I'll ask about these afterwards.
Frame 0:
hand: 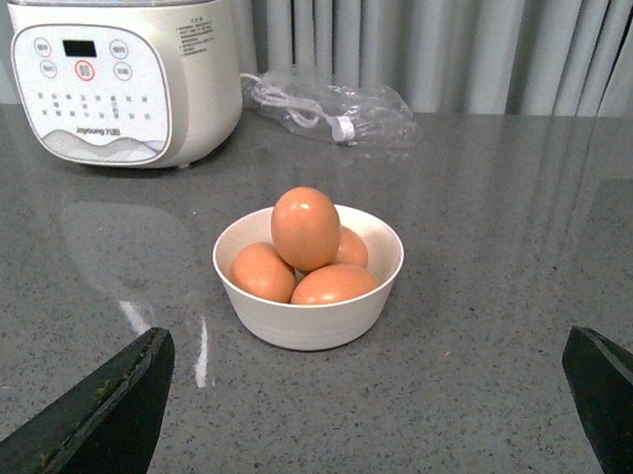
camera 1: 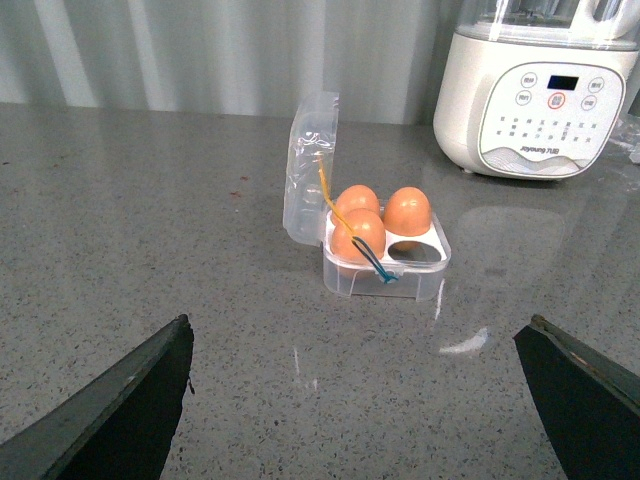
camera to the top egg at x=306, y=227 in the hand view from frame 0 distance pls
27.7 cm
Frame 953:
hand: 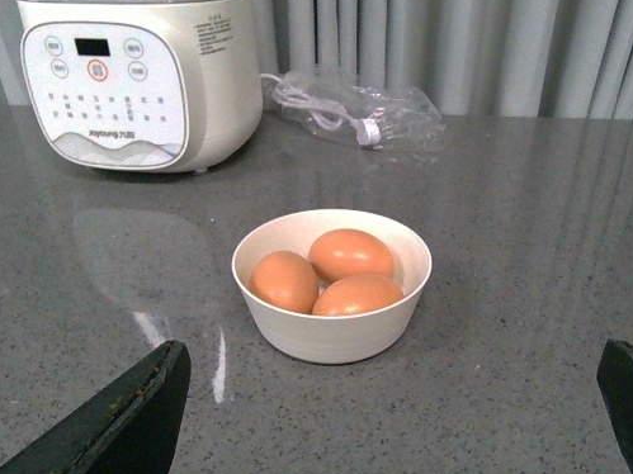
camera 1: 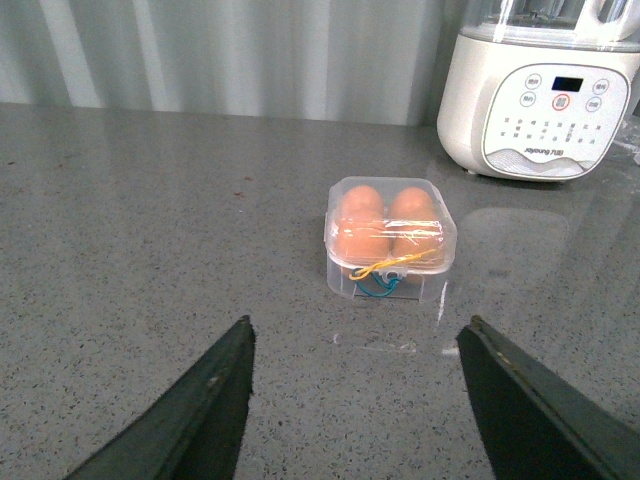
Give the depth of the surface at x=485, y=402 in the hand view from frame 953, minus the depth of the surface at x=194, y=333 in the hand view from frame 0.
-4.3 cm
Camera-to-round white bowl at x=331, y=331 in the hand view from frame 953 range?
26.3 cm
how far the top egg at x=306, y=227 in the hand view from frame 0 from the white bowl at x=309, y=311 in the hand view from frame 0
4.9 cm
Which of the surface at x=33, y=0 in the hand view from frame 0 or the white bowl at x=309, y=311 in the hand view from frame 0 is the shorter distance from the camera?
the white bowl at x=309, y=311 in the hand view from frame 0
